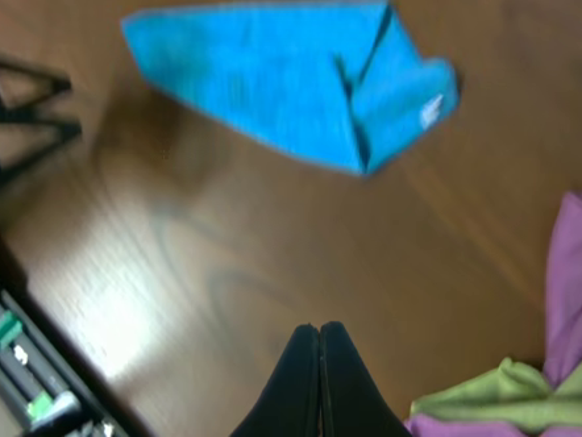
Q1. In this image, is the cloth near (307, 73) narrower than 7.6 cm? Write 1 for yes and 0 for no.
A1. 0

